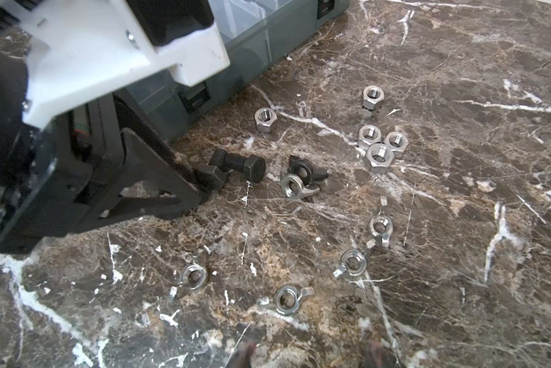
**Question:** With sorted(objs, key=lambda o: o.x), would the silver nut at x=373, y=95 appear before or after a detection at the image's centre column?
**Answer:** after

**Question:** If you cut the picture in two and binned the half with the stray nut at x=378, y=157, which half, left or right, did you bin?
**Answer:** right

**Question:** Which side edge of the image, right or left, would the silver nut at x=373, y=95 reach if pushed sideways along the longest route out?
**Answer:** left

